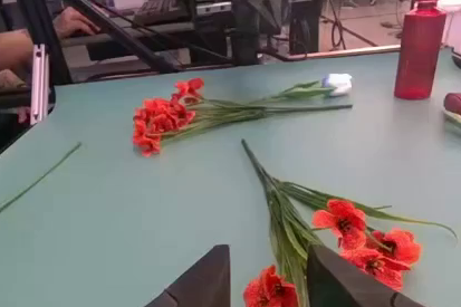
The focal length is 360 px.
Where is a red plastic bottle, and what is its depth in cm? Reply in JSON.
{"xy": [423, 29], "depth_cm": 49.1}
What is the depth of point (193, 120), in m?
0.52
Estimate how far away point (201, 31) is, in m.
0.50
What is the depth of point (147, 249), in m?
0.31
